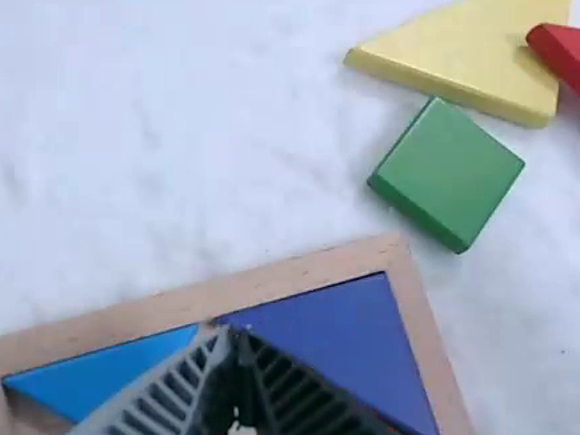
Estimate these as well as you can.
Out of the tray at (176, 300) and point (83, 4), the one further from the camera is point (83, 4).
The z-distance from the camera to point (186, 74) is 18 centimetres.
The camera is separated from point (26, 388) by 14 centimetres.
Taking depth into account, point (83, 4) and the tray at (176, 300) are 10 centimetres apart.
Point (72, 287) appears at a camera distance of 16 centimetres.
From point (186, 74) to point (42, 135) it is 5 centimetres.
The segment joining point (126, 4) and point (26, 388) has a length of 12 centimetres.
